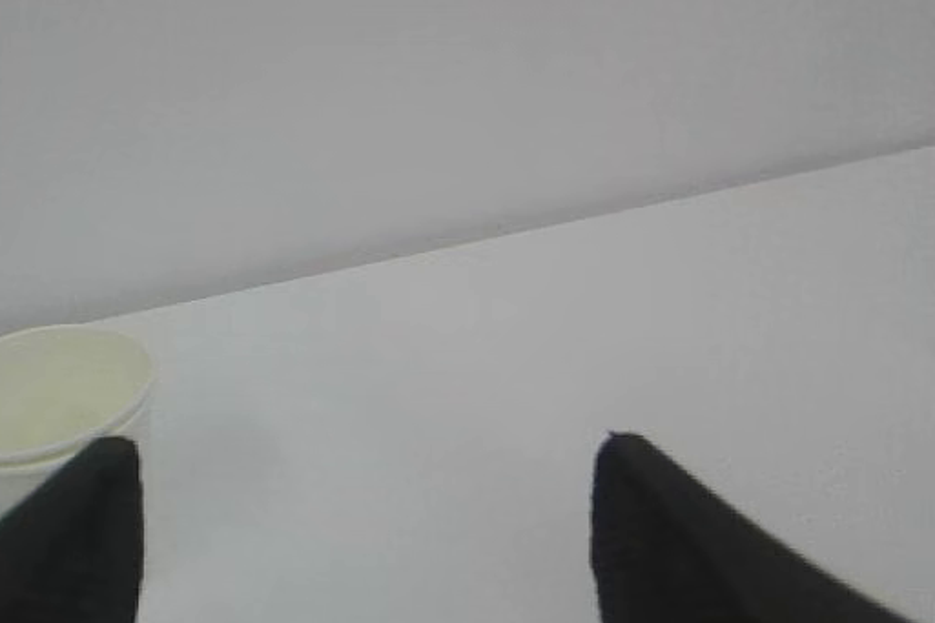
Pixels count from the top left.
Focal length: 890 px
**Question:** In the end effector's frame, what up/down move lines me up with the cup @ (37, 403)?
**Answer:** It's 8.2 centimetres down in the gripper's frame.

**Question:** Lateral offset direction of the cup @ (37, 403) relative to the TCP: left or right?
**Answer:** The cup @ (37, 403)? left.

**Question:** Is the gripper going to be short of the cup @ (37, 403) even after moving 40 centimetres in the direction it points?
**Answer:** No

